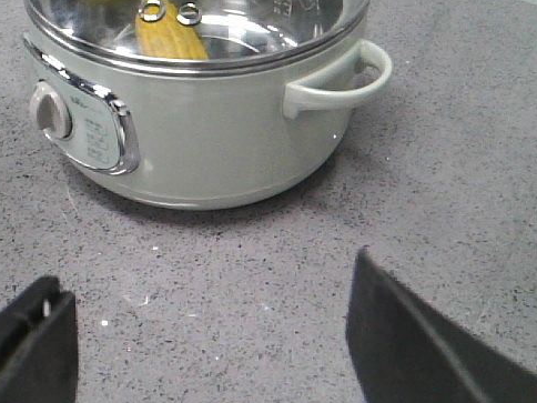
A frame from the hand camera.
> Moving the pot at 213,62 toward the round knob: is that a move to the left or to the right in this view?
left
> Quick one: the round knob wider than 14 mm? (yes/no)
yes
